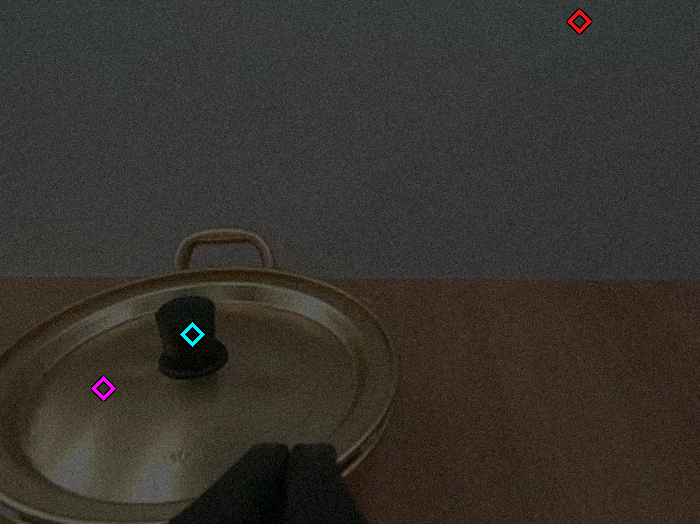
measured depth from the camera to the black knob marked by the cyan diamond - 25.6 cm
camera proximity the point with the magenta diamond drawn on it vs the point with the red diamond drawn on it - the point with the magenta diamond drawn on it
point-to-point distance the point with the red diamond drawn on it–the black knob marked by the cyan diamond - 31.0 cm
